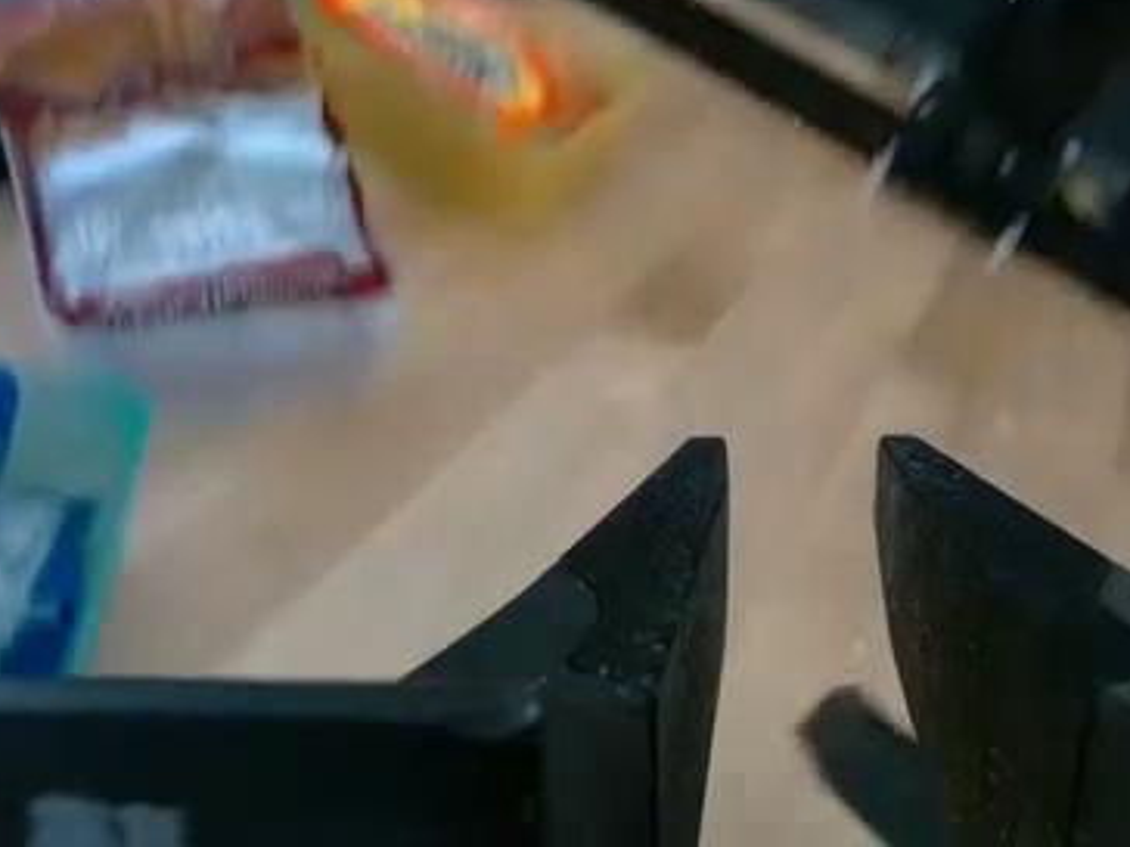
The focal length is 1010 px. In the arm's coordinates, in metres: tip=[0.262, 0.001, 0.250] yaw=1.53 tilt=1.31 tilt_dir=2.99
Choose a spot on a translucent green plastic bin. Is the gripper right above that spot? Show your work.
Translucent green plastic bin: pixel (85, 414)
Where the gripper would land: below the picture
Offset right in the picture: about -0.145 m
Offset up in the picture: about 0.165 m
Picture right, in the arm's axes = (cos(yaw), sin(yaw)) = (cos(1.53), sin(1.53)) = (0.041, 0.999)
Picture up, in the arm's axes = (-sin(yaw), cos(yaw)) = (-0.999, 0.041)
Move = offset right * picture right + offset up * picture up = -0.145 * (0.041, 0.999) + 0.165 * (-0.999, 0.041) = (-0.171, -0.138) m
Goal = tip + move = (0.262, 0.001) + (-0.171, -0.138) = (0.091, -0.137) m
Distance to move = sqrt((-0.171)^2 + (-0.138)^2) = 0.220 m
Lined up (within 0.02 m)? 0.220 >= 0.02, so no
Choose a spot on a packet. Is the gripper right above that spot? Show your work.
Packet: pixel (209, 262)
Where the gripper would land: below the picture
Offset right in the picture: about -0.133 m
Offset up in the picture: about 0.232 m
Picture right, in the arm's axes = (cos(yaw), sin(yaw)) = (cos(1.53), sin(1.53)) = (0.041, 0.999)
Picture up, in the arm's axes = (-sin(yaw), cos(yaw)) = (-0.999, 0.041)
Move = offset right * picture right + offset up * picture up = -0.133 * (0.041, 0.999) + 0.232 * (-0.999, 0.041) = (-0.237, -0.123) m
Goal = tip + move = (0.262, 0.001) + (-0.237, -0.123) = (0.025, -0.122) m
Distance to move = sqrt((-0.237)^2 + (-0.123)^2) = 0.267 m
Lined up (within 0.02 m)? 0.267 >= 0.02, so no
